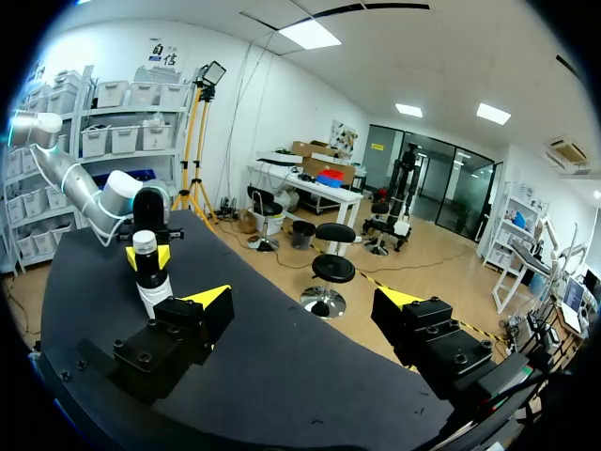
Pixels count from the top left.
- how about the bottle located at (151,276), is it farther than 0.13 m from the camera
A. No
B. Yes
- B
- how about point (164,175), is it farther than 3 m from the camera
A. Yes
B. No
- B
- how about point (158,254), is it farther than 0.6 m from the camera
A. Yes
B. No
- B
